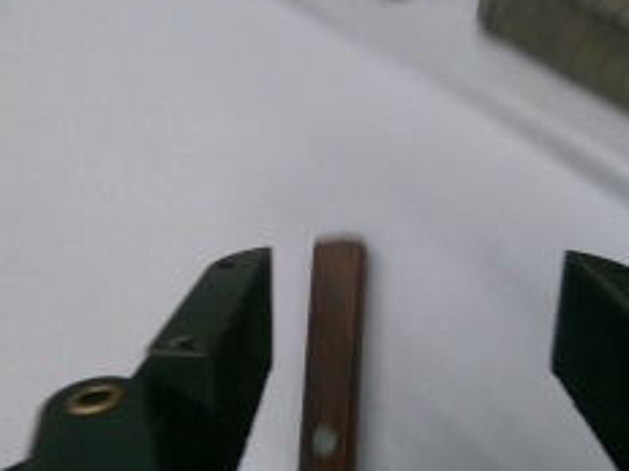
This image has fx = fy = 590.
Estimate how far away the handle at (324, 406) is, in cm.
15.0
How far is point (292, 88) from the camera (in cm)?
22.6
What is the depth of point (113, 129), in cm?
22.5
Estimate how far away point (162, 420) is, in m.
0.069
